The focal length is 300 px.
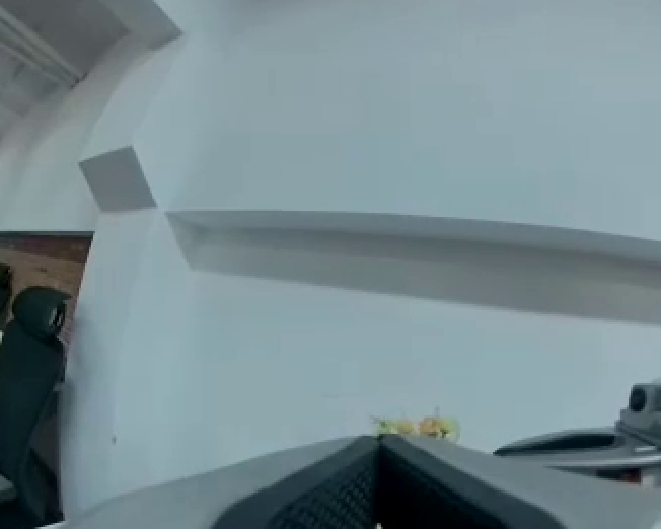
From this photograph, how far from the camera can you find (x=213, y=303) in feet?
3.25

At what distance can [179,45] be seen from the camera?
958 mm

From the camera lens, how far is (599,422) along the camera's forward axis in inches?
19.31

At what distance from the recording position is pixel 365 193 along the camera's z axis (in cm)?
69.6

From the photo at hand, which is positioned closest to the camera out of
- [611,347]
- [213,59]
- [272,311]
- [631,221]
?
[631,221]

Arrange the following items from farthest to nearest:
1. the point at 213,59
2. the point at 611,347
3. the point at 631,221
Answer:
the point at 213,59
the point at 611,347
the point at 631,221

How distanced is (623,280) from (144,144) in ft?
4.55

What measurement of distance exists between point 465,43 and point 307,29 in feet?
1.91

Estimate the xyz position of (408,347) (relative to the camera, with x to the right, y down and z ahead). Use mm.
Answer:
(191, 207, 721)

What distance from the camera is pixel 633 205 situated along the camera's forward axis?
0.46 metres

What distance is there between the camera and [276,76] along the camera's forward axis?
37.86 inches

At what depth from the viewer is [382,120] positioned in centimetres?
74.4

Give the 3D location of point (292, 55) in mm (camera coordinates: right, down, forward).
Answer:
(-146, -720, 970)

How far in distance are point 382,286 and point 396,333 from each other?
12.9 cm

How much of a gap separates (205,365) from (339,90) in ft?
3.06

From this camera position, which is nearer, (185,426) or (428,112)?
(428,112)

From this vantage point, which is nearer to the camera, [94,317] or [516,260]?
[516,260]

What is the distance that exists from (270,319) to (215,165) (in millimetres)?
501

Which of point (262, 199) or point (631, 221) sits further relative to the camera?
point (262, 199)

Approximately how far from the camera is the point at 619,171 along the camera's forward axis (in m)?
0.49

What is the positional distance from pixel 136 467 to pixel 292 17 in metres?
1.72

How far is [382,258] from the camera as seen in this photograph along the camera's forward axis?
2.665 feet

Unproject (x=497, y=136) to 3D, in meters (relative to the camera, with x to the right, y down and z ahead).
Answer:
(0.375, -0.305, 0.618)
